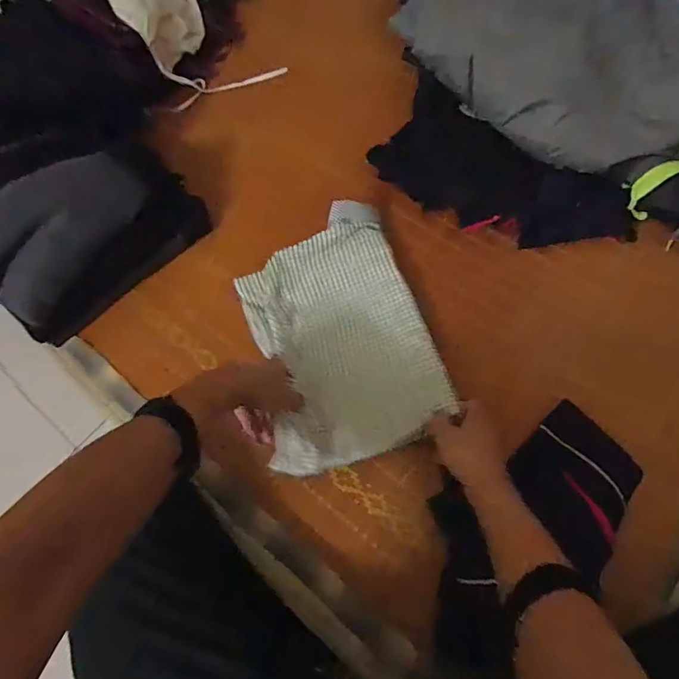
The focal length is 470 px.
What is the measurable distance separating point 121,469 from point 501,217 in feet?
2.079

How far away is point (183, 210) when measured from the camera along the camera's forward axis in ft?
2.537

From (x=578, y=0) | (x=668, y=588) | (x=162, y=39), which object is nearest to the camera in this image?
(x=668, y=588)

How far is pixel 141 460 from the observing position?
0.397 meters

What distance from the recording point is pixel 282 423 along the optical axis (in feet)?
2.021

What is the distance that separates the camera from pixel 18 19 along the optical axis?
84.1 cm

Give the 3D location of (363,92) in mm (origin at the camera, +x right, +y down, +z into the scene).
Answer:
(51, -536, 1023)

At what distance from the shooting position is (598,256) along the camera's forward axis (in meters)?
0.702

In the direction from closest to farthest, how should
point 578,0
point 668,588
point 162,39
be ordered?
point 668,588, point 578,0, point 162,39

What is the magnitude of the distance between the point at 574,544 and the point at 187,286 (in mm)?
652

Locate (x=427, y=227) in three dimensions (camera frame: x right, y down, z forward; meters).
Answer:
(0.141, -0.178, 0.752)

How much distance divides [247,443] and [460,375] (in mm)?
332

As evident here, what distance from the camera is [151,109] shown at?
88.8 centimetres

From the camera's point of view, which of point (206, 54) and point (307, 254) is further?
point (206, 54)

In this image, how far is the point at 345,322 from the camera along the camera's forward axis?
69.5cm

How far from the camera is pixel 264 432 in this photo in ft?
2.062

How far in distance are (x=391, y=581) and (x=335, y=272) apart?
0.427 m

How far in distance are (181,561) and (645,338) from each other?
68.0cm

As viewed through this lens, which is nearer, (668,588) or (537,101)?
(668,588)

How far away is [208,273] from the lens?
0.787 m

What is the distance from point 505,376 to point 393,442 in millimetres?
208

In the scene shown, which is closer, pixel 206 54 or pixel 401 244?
pixel 401 244

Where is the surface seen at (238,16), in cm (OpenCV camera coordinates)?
(-21.5, -68.7, 100.2)
